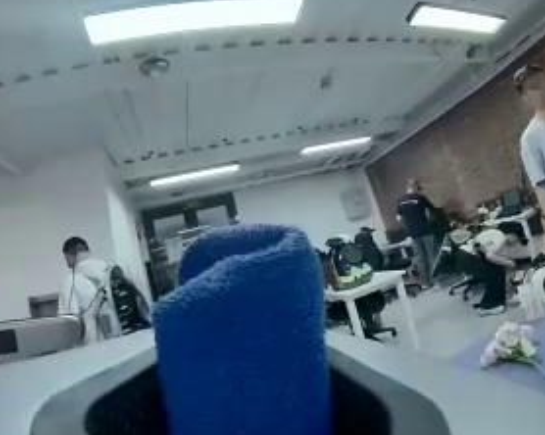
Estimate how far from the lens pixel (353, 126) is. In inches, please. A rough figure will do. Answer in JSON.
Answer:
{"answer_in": 192}
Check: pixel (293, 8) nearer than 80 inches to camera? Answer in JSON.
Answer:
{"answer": true}
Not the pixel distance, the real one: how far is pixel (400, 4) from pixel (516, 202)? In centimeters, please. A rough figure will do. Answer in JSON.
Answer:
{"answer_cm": 284}
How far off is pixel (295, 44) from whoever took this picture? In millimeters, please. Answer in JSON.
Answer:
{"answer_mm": 2366}
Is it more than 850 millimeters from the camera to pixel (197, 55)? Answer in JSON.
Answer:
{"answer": true}
